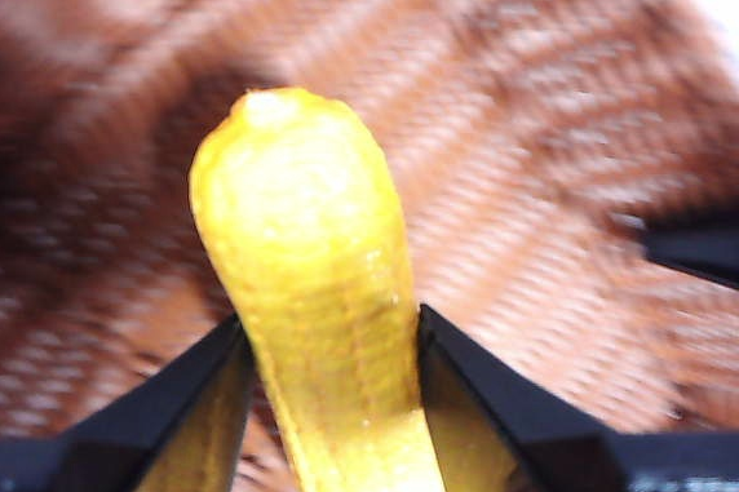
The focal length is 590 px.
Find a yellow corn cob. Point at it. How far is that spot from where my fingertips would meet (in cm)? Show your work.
Where the fingertips would meet: at (334, 324), depth ≈ 13.3 cm
Yellow corn cob: at (308, 270), depth ≈ 12.5 cm
Forward = object depth - fingertip depth = 12.5 - 13.3 = -0.8 cm
Right of the fingertips ≈ -0.6 cm
Down from the fingertips ≈ -1.3 cm
Distance = √(forward² + right² + down²) = √((-0.8)² + (-0.6)² + (-1.3)²) = 1.6 cm
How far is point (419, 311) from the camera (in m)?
0.155
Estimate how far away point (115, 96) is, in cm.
15.6
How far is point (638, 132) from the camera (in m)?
0.168
